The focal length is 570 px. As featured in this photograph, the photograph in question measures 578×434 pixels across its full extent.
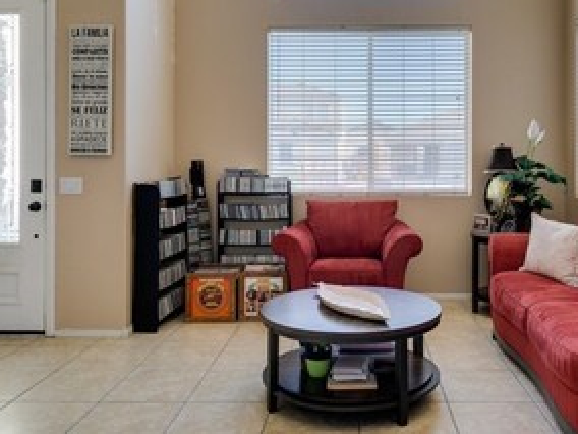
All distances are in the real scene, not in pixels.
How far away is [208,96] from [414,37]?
1973 mm

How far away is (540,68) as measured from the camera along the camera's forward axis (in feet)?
15.9

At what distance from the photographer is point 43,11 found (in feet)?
13.9

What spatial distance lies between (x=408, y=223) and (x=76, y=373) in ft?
9.45

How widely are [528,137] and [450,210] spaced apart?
96 centimetres

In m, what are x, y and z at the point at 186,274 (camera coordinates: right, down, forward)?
(-0.83, 0.45, 4.98)

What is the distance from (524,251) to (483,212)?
1.10 meters

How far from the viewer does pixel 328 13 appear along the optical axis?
505cm

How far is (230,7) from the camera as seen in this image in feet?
16.8

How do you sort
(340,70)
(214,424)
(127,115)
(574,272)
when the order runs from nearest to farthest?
1. (214,424)
2. (574,272)
3. (127,115)
4. (340,70)

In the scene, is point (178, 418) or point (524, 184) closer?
point (178, 418)

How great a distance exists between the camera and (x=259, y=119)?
5.25 meters

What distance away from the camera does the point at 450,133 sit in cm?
508

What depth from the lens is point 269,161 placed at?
5.31m

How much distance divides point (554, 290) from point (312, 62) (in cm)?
295

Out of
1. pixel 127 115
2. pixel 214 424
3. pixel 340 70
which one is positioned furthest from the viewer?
pixel 340 70

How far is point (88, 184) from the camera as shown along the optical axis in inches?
171

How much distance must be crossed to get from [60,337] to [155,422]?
1704 millimetres

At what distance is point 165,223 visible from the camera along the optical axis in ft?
15.1

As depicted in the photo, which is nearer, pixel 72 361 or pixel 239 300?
pixel 72 361

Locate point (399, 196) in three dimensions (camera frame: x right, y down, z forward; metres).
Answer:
(1.04, -0.20, 5.16)

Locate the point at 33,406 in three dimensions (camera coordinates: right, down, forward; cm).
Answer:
(-132, 98, 335)

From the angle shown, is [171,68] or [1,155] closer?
[1,155]
